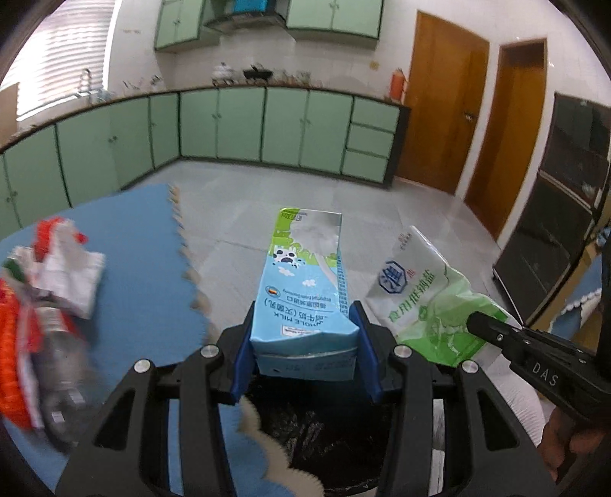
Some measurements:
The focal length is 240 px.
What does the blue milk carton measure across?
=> 1.8 in.
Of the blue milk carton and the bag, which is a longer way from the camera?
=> The bag.
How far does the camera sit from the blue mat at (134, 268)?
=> 7.7 in.
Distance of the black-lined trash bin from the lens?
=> 16.9 in.
